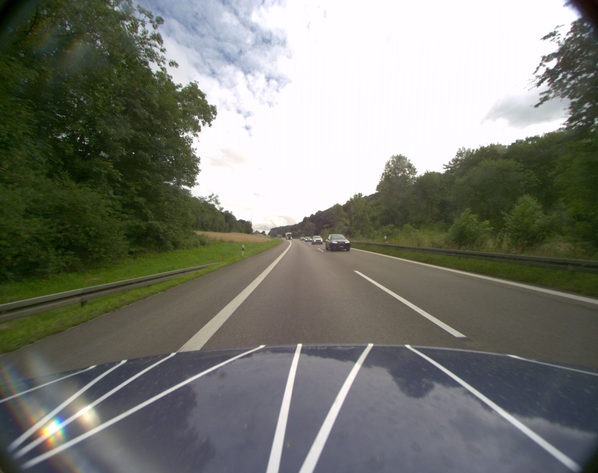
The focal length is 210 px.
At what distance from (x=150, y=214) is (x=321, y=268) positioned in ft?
36.2

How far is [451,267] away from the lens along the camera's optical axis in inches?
367

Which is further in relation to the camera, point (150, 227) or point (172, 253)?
point (172, 253)

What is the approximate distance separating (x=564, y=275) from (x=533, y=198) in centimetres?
2082

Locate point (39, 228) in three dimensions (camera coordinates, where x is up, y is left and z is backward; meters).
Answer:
(0.32, 8.57, -6.91)

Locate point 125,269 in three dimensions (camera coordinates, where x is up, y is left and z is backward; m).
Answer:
(-1.49, 8.63, -10.36)

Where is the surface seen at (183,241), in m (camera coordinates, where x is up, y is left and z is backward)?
(-0.20, 10.00, -17.99)

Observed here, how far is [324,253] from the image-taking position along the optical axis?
62.3ft

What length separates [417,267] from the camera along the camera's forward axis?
10179 mm

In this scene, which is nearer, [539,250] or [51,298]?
[51,298]

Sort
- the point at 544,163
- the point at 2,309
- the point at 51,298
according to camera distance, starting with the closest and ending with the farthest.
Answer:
the point at 2,309, the point at 51,298, the point at 544,163

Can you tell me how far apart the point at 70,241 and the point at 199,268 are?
5156 millimetres

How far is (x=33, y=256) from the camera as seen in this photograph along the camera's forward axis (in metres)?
7.23

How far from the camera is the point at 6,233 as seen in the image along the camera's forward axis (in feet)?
17.6

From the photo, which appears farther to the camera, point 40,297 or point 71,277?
point 71,277

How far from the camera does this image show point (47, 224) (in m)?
7.36

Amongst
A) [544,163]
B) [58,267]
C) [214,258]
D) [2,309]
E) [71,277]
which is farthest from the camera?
[544,163]

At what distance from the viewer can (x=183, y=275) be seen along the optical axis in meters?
8.66

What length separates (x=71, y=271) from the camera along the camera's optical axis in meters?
8.38

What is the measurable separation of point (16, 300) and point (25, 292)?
0.69 metres

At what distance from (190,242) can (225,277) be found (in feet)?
41.2

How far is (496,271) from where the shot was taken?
24.3 feet

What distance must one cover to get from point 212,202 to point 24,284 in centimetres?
2088
